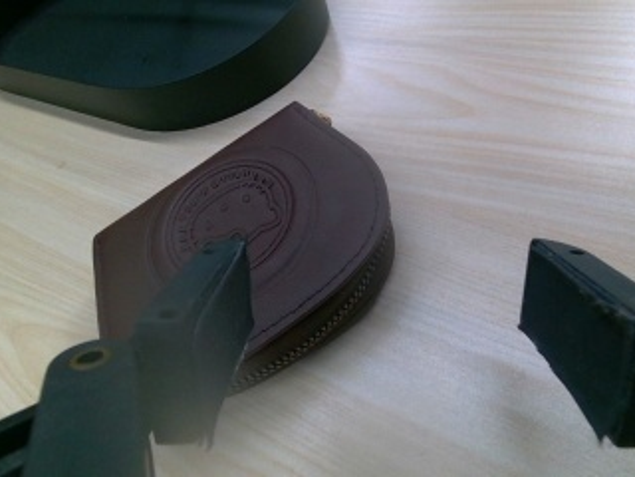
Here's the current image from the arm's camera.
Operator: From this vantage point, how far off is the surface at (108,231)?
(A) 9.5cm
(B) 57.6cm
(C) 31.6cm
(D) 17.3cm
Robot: (D)
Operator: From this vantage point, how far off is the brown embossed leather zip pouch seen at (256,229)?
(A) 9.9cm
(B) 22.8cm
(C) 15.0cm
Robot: (C)
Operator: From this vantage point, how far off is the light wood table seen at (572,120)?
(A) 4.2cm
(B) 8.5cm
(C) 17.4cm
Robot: (C)
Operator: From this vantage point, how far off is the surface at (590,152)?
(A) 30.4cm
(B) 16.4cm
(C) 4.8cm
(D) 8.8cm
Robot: (B)
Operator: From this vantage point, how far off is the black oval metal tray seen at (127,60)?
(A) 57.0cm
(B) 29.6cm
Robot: (B)
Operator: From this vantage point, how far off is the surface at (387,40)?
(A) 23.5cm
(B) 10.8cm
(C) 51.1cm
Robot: (A)
